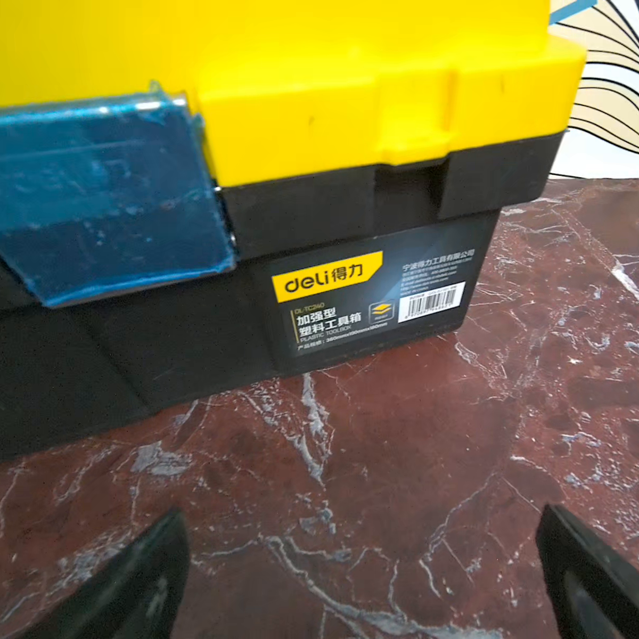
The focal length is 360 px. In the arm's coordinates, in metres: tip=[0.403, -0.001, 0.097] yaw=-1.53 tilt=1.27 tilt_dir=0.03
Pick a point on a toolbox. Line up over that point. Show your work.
Toolbox: at (178, 201)
Going straight down, the gripper lands at: (358, 593)
Gap right in the picture ≈ -0.060 m
Gap up in the picture ≈ 0.073 m
Picture right, in the arm's axes = (cos(yaw), sin(yaw)) = (cos(-1.53), sin(-1.53)) = (0.041, -0.999)
Picture up, in the arm's axes = (-sin(yaw), cos(yaw)) = (0.999, 0.041)
Move = gap right · picture right + gap up · picture up = -0.060 · (0.041, -0.999) + 0.073 · (0.999, 0.041) = (0.070, 0.063) m
Target = tip + move = (0.403, -0.001) + (0.070, 0.063) = (0.473, 0.062) m
Distance to move = √(0.070² + 0.063²) = 0.094 m
Lined up before the move (within 0.02 m)? 0.094 ≥ 0.02, so no
